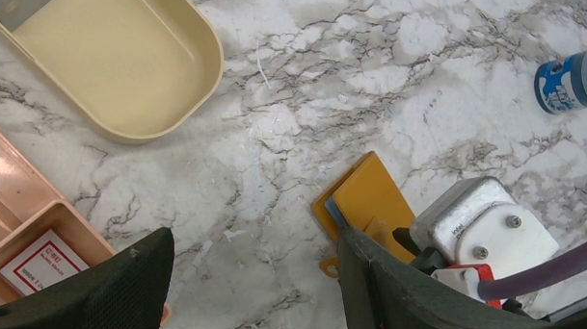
- By how much should the gripper move forward to bring its tips level with the tan dish located at <120, 41>? (in metres)
- 0.186m from the fingertips.
- side-to-side offset of the tan dish located at <120, 41> from fingertips
(in metres)
- Should be 0.101m left.
